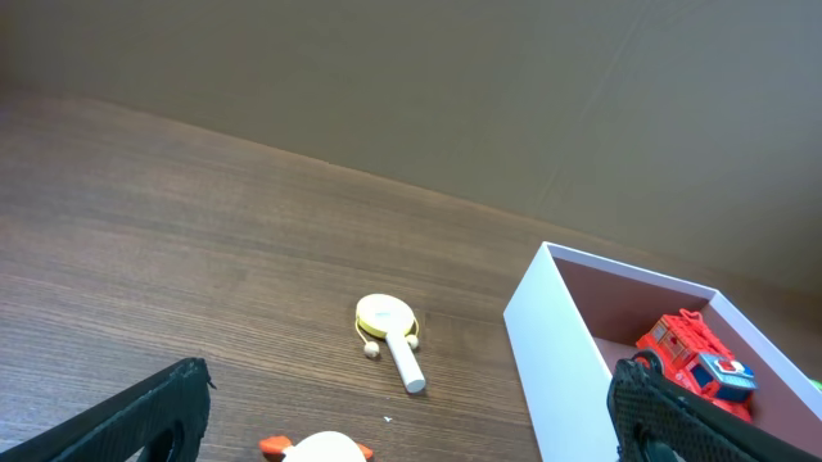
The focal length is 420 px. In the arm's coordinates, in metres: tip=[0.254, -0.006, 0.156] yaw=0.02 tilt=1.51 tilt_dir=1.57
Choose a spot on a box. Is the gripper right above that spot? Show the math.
Box: pixel (552, 347)
Going straight down, the gripper lands: below the image
Error right in the image ≈ 0.143 m
Error up in the image ≈ 0.157 m
Image right, in the arm's axes = (cos(yaw), sin(yaw)) = (cos(0.02), sin(0.02)) = (1.000, 0.020)
Image up, in the arm's axes = (-sin(yaw), cos(yaw)) = (-0.020, 1.000)
Move = error right · image right + error up · image up = 0.143 · (1.000, 0.020) + 0.157 · (-0.020, 1.000) = (0.140, 0.160) m
Goal = tip + move = (0.254, -0.006) + (0.140, 0.160) = (0.394, 0.154) m
Distance to move = √(0.140² + 0.160²) = 0.213 m
Lined up (within 0.02 m)? 0.213 ≥ 0.02, so no
